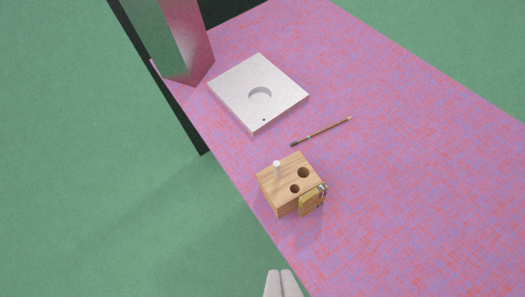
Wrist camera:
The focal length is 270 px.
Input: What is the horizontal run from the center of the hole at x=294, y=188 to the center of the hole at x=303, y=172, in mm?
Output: 32 mm
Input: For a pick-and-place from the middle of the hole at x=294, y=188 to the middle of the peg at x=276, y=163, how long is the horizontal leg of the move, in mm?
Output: 34 mm
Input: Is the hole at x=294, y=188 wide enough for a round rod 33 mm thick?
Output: No
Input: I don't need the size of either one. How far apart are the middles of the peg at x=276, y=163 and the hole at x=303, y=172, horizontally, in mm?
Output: 43 mm
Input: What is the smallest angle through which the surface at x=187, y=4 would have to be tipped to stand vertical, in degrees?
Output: 0°
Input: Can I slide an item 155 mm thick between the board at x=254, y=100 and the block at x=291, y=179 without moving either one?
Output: No
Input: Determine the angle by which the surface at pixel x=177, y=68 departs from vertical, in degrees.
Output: 0°
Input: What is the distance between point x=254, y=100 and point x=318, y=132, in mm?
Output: 161 mm
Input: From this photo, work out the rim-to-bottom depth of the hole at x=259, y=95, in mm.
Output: 12 mm
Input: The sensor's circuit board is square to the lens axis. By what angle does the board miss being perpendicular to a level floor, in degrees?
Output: 59°
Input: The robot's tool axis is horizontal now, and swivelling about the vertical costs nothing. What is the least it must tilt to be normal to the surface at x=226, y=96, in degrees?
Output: 90°
